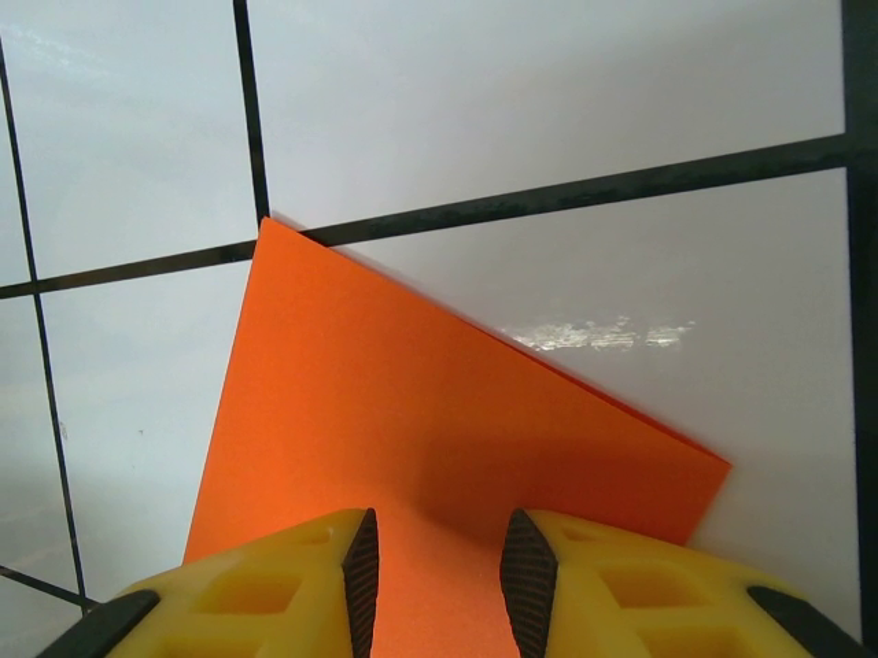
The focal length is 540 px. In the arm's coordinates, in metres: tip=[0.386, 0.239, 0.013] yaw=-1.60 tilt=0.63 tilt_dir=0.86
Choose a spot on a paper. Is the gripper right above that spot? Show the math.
Paper: pixel (412, 410)
Spot straight below the gripper: (462, 525)
Gap right in the image ≈ -0.011 m
Gap up in the image ≈ 0.020 m
Image right, in the arm's axes = (cos(yaw), sin(yaw)) = (cos(-1.60), sin(-1.60)) = (-0.029, -1.000)
Image up, in the arm's axes = (-sin(yaw), cos(yaw)) = (1.000, -0.029)
Move = gap right · image right + gap up · image up = -0.011 · (-0.029, -1.000) + 0.020 · (1.000, -0.029) = (0.020, 0.010) m
New position = tip + move = (0.386, 0.239) + (0.020, 0.010) = (0.406, 0.249) m
Distance to move = √(0.020² + 0.010²) = 0.022 m
Lined up (within 0.02 m)? 0.022 ≥ 0.02, so no
